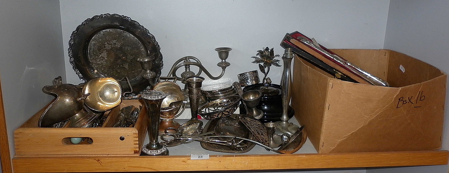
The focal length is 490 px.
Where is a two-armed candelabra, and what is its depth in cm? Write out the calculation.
Location: (187, 68)
Edges: (143, 72), (230, 63)
Span in pixels = √((230 − 143)² + (72 − 63)²) = 87 px
Physical span ≈ 27.5 cm
Depth = focal length × physical span ÷ span in pixels = 490 × 27.5 ÷ 87 = 154.9 cm
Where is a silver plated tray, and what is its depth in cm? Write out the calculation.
Location: (113, 50)
Edges: (70, 39), (162, 62)
Span in pixels = √((162 − 70)² + (62 − 39)²) = 95 px
Physical span ≈ 29.9 cm
Depth = focal length × physical span ÷ span in pixels = 490 × 29.9 ÷ 95 = 154.2 cm
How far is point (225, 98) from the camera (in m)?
1.47
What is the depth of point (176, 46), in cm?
159.5
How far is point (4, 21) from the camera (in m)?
1.18
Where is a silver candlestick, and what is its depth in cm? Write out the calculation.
Location: (287, 96)
Edges: (286, 133), (288, 48)
Span in pixels = √((288 − 286)² + (133 − 48)²) = 85 px
Physical span ≈ 24.7 cm
Depth = focal length × physical span ÷ span in pixels = 490 × 24.7 ÷ 85 = 142.4 cm
